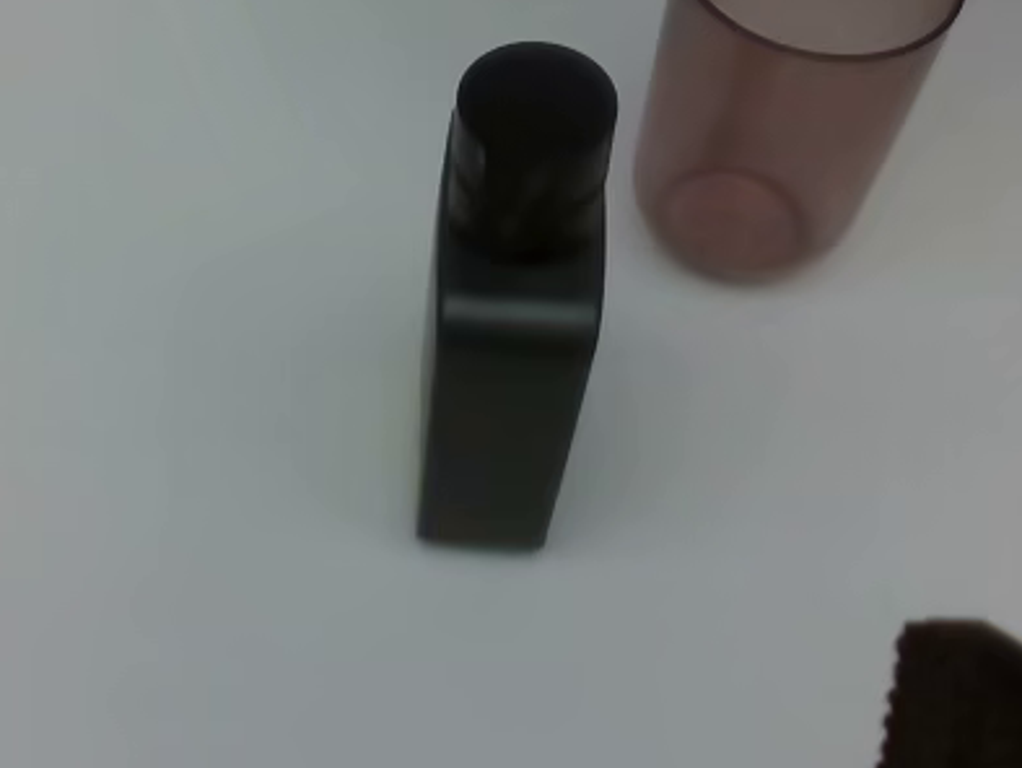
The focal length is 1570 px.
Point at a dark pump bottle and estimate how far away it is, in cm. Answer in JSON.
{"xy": [527, 146], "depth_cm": 29.5}
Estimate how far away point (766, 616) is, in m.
0.376
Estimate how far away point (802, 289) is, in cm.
43.4
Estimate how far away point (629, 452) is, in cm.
40.2
